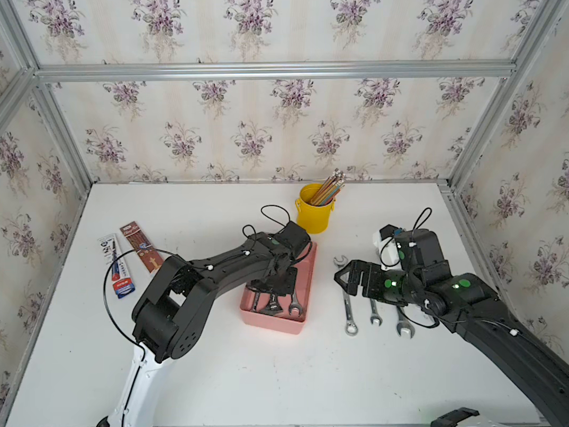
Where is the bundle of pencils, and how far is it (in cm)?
(333, 182), 101.0 cm
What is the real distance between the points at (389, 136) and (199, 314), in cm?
87.1
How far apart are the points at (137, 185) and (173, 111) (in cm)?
29.2
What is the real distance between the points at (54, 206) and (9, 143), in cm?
24.0
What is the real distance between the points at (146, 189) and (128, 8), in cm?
53.4
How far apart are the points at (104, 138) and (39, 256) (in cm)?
37.5
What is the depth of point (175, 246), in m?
1.076
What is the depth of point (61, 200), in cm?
113.0
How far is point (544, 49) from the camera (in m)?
0.911
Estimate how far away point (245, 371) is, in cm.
86.3
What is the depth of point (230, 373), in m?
0.869
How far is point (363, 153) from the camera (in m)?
1.201
